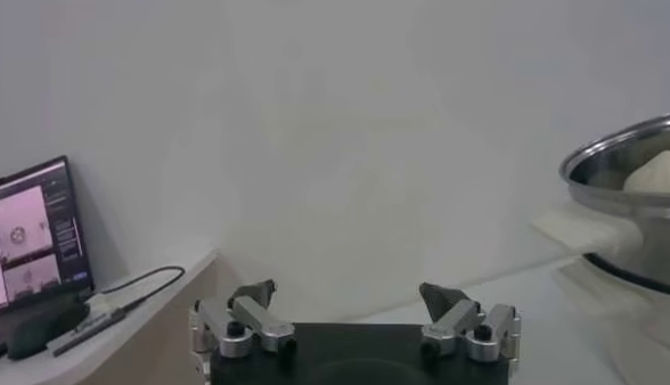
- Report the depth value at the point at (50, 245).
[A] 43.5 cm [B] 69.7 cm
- B
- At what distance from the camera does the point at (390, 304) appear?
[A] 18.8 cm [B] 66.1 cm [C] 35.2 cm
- B
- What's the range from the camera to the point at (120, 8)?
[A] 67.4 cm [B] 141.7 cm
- A
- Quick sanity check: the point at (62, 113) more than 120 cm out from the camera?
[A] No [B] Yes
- A
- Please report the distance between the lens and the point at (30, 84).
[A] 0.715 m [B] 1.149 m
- A
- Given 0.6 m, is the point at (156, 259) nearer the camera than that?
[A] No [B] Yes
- A
